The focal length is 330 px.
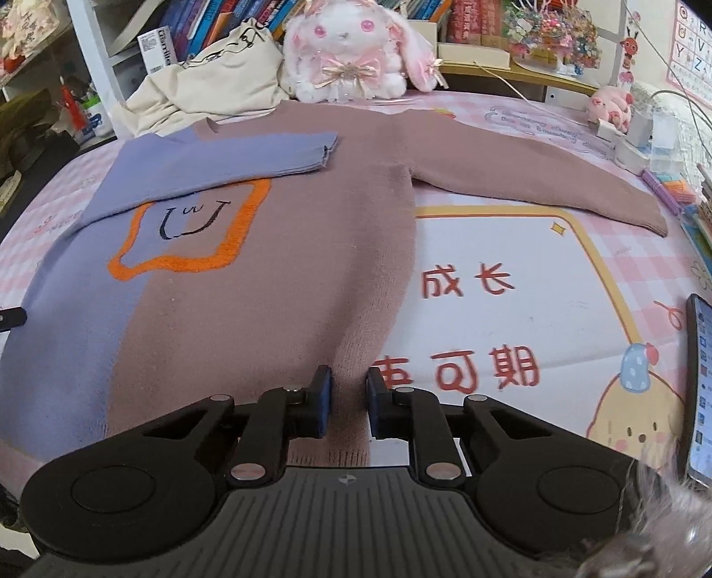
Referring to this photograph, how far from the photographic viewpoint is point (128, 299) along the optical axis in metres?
0.192

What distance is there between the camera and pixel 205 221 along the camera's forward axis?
25.6 centimetres

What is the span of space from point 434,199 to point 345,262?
0.112 meters

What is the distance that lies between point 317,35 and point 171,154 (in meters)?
0.244

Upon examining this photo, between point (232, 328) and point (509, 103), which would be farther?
point (509, 103)

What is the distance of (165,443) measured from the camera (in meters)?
0.060

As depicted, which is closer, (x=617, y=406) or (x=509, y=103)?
(x=617, y=406)

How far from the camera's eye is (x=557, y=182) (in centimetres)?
25.1

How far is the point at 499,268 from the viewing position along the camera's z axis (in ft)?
0.684

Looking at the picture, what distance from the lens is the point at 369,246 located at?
20.9cm

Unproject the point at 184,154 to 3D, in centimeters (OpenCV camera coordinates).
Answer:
(-18.5, -16.5, 33.0)

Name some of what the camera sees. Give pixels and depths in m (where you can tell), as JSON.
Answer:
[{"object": "phone", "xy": [701, 391]}, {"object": "brown sleeve", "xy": [534, 187], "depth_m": 0.249}, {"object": "purple sleeve", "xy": [214, 165], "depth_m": 0.304}]

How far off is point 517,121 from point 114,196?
0.516 metres

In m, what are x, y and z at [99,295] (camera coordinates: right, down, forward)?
(-0.186, -0.001, 0.202)

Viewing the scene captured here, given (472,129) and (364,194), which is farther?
(472,129)

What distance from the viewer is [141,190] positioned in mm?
297

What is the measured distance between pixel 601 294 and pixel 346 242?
7.48 inches

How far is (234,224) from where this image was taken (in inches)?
9.76
